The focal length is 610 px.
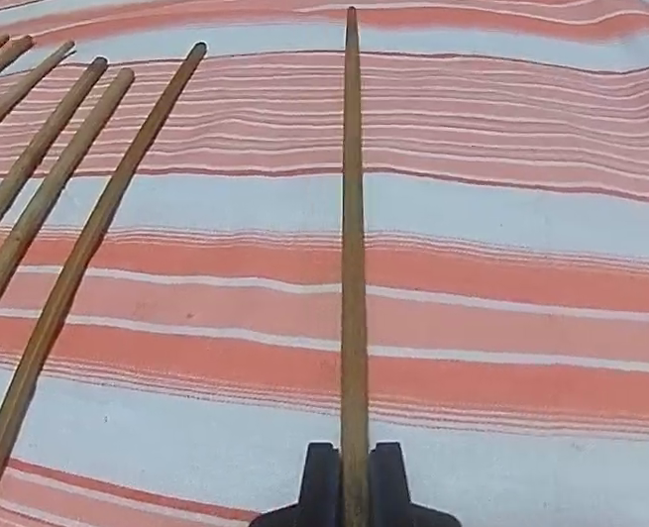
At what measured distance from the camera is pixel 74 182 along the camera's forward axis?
206mm

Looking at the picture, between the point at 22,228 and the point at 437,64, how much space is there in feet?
0.549

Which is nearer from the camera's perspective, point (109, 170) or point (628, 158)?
point (628, 158)

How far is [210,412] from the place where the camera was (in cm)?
13.8

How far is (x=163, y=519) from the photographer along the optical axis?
12.1 centimetres

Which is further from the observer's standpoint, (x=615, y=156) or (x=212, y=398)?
(x=615, y=156)

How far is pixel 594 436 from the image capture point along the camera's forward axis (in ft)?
0.398

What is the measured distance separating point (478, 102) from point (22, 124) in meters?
0.192

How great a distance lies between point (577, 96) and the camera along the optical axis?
21.0 centimetres

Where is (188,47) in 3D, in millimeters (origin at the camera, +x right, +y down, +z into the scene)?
(-64, -102, 268)

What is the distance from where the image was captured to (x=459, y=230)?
0.169 metres

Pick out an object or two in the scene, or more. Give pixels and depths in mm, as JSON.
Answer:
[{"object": "striped table", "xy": [560, 308], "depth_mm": 147}]

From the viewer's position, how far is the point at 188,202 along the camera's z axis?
0.626 feet

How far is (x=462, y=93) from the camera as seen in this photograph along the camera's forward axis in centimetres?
21.7

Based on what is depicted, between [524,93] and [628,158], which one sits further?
[524,93]

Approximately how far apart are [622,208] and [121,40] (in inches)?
9.68

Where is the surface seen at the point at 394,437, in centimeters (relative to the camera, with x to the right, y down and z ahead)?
(1.5, 3.8, 12.9)

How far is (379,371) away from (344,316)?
0.063 feet
